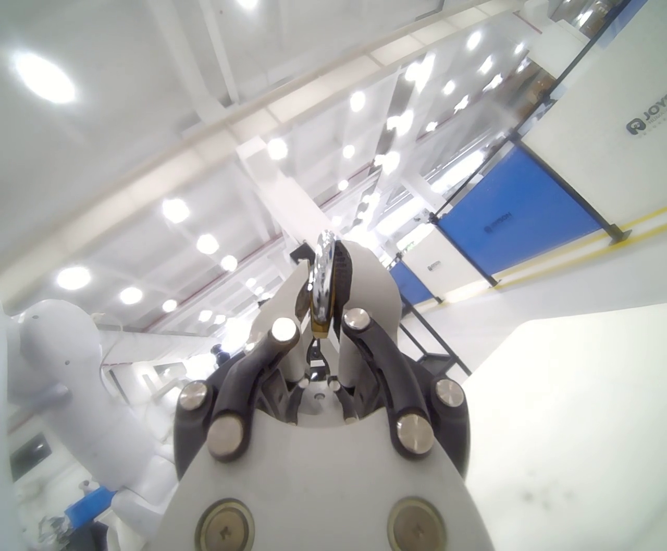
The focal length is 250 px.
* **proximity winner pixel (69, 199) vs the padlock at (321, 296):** the padlock at (321, 296)
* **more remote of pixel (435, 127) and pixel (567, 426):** pixel (435, 127)
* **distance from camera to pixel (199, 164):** 2.34 metres
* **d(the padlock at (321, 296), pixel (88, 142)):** 2.97 metres
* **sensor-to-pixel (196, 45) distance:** 1.97 metres
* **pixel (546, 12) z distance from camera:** 3.22 metres
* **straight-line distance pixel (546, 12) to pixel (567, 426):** 5.71 metres
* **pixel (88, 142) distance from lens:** 1.99 metres
